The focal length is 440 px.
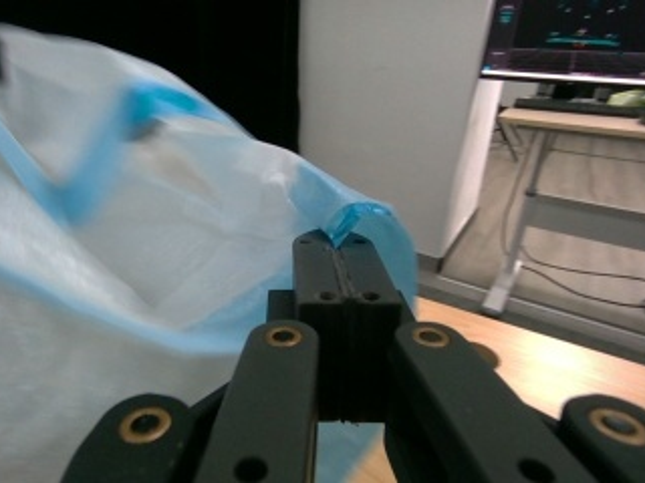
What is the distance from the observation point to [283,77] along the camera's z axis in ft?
5.294

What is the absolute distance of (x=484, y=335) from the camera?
533mm

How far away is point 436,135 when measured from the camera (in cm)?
177.1

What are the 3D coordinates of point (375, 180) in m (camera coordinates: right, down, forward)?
(0.230, -0.271, 1.949)

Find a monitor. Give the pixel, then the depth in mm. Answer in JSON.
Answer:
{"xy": [601, 35], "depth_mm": 1516}

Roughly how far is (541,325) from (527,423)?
181.3 centimetres

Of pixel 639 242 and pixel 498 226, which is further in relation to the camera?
pixel 498 226

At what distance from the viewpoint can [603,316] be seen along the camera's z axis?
1.729m

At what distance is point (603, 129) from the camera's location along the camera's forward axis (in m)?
1.302

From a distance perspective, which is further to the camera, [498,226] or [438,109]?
[498,226]

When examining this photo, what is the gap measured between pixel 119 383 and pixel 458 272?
6.398 feet

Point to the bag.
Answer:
(67, 302)

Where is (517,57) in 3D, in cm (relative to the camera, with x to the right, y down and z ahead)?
(69.2, -66.1, 161.3)

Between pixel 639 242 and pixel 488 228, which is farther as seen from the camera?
pixel 488 228

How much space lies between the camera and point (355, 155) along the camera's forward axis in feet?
6.382

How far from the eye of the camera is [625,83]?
1.542m

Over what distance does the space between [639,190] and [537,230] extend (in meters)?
1.359

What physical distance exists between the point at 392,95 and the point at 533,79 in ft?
1.651

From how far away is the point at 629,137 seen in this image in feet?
4.185
